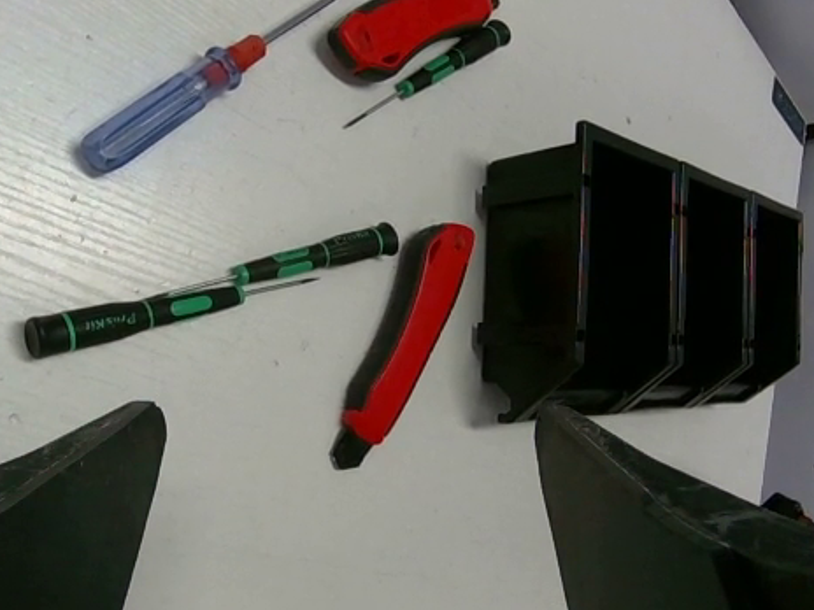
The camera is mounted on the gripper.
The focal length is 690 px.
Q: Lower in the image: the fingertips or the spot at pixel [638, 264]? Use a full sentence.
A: In the image, the fingertips appear lower than the spot at pixel [638, 264].
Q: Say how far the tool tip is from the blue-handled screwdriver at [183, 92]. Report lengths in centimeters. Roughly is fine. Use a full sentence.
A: The Euclidean distance from the gripper fingertips to the blue-handled screwdriver at [183, 92] is 21 centimeters.
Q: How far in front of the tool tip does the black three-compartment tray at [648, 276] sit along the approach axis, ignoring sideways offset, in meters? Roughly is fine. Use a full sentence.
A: In the pointing direction, the distance still to close between the jaws and the black three-compartment tray at [648, 276] is 0.26 meters.
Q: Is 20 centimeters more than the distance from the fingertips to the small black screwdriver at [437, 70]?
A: No
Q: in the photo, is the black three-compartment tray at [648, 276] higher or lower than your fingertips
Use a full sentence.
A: In the photo, the black three-compartment tray at [648, 276] appears higher than the fingertips.
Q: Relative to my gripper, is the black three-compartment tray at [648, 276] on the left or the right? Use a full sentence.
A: The lateral correction needed for the black three-compartment tray at [648, 276] is to the right.
